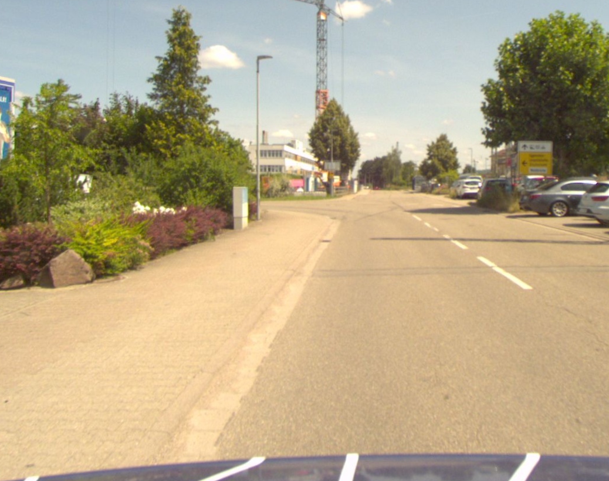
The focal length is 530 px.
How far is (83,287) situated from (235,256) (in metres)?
4.11

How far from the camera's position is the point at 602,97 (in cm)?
2116

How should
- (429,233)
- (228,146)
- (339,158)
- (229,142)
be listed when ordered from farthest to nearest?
(339,158) → (229,142) → (228,146) → (429,233)

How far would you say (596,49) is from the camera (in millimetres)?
20821

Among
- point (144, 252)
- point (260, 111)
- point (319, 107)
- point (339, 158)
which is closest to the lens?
point (144, 252)

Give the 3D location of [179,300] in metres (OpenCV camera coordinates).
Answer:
(-1.72, 0.81, 7.94)

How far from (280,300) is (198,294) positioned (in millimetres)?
1357

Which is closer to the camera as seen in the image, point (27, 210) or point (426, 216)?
point (27, 210)

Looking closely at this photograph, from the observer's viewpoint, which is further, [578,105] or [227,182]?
[578,105]

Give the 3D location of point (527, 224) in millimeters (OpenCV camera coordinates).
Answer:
(7929, -574, 18190)

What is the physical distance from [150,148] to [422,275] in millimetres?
16879

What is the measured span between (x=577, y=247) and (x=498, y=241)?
200cm

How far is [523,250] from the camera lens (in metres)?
11.9

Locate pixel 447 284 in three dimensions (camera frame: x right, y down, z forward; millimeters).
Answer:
(2326, 681, 8437)

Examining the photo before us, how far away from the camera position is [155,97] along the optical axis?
73.4 feet

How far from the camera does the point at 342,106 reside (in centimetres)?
6246

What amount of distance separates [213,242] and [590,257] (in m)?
9.02

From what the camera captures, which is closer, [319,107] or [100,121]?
[100,121]

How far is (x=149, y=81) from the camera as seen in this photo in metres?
22.8

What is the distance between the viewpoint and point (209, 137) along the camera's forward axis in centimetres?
2222

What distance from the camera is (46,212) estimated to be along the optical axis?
1208cm

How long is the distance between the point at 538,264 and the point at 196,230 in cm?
807

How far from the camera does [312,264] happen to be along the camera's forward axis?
430 inches
